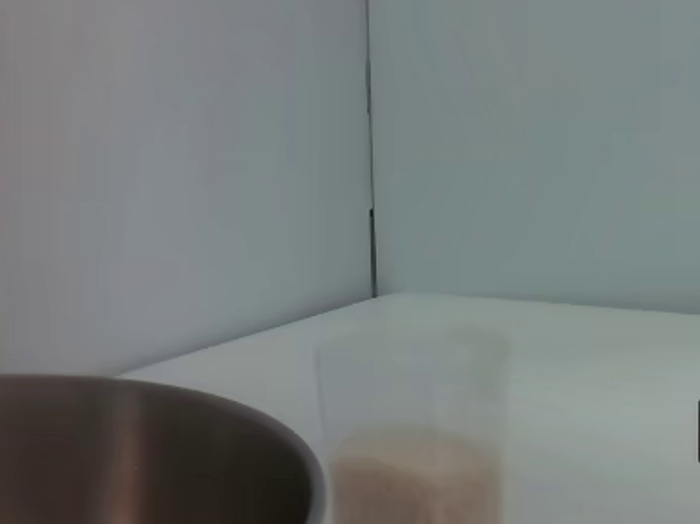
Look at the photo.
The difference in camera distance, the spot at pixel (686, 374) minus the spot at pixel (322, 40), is -222 mm.
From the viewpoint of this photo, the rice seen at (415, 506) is 379 mm away.
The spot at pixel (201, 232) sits 761 mm from the camera.
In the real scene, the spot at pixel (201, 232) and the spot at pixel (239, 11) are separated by 159 mm, point to point.
